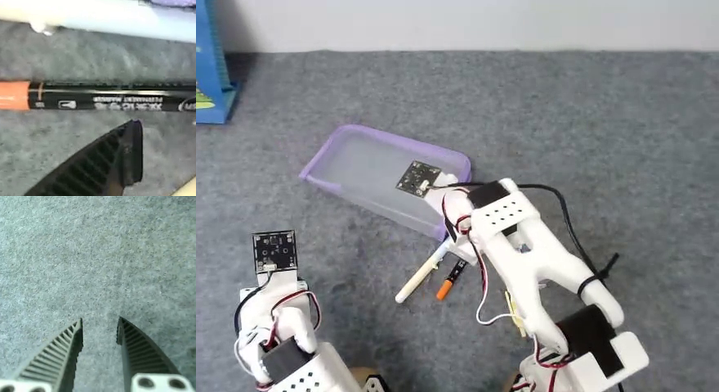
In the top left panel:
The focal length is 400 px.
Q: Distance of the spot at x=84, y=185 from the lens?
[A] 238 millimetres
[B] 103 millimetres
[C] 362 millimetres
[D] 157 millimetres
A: B
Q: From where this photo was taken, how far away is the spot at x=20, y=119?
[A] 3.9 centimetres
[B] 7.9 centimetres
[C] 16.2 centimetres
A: C
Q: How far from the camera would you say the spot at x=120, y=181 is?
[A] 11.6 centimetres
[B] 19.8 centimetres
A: A
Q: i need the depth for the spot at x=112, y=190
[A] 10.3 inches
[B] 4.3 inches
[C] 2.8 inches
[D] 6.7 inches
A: B
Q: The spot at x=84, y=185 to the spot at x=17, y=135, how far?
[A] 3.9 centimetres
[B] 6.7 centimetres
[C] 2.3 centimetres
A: B
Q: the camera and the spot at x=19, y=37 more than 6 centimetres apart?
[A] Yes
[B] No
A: A
